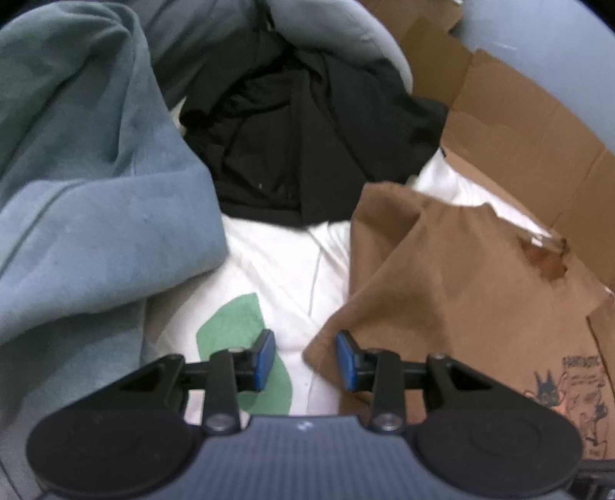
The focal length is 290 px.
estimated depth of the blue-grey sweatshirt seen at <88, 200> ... 10 cm
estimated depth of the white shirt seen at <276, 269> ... 18 cm
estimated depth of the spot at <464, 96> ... 35 cm
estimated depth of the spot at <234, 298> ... 16 cm
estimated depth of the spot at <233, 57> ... 21 cm
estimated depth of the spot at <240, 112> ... 21 cm
